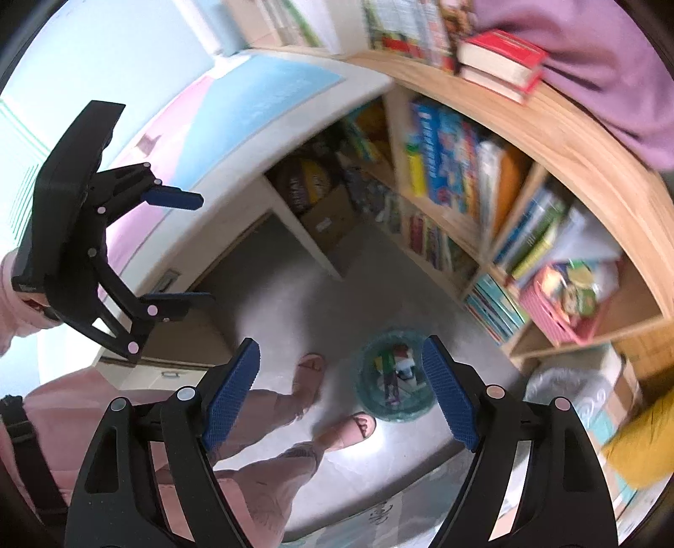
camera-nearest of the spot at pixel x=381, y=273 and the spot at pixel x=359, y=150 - The spot at pixel x=359, y=150
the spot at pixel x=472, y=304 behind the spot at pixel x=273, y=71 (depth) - 38.4 centimetres
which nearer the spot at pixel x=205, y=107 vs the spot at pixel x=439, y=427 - The spot at pixel x=205, y=107
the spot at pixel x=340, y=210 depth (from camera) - 92.1 centimetres
